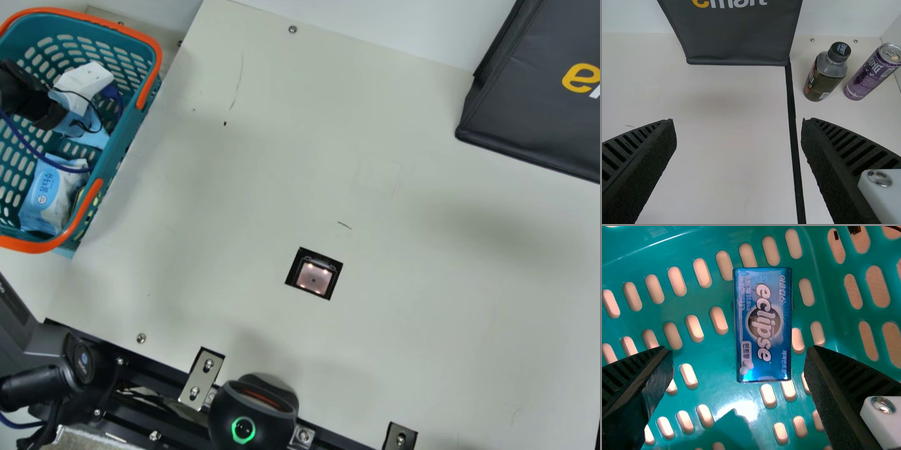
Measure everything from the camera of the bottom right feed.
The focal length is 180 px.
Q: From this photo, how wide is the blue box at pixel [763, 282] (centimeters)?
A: Best guess: 3.6 centimeters.
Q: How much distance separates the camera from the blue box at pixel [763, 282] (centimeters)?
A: Looks like 11.2 centimeters.
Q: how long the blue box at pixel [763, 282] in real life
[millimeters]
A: close to 72 millimeters
